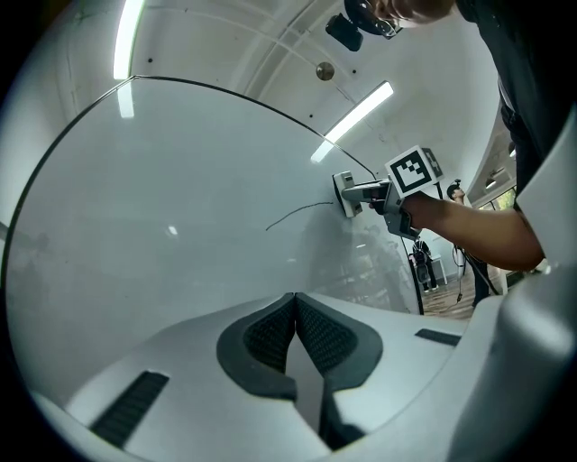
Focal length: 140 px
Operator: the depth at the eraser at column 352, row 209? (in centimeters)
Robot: 31.2 centimeters.
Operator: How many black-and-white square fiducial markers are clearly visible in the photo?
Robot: One marker
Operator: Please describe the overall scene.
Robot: A large, glossy white board with a thin, dark, curved line on it fills much of the view, and a pair of dark gripper jaws is in the foreground. At the right, a person's arm extends toward the board with a device that bears a black-and-white marker and holds an eraser. Bright strip lights are on the white ceiling, and other people are visible in the background.
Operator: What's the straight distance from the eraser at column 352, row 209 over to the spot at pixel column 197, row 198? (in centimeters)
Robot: 31.6 centimeters.
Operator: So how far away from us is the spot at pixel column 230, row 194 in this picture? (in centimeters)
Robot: 20.7 centimeters.
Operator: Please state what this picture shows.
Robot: The picture shows a wide-angle view past a gripper's dark jaws toward a large whiteboard, where a person is using a second handheld device to hold an eraser against the surface near a dark line.
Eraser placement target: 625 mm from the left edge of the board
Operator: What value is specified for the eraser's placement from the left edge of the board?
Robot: 625 mm
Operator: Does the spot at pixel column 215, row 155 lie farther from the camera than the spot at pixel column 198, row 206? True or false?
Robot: True.
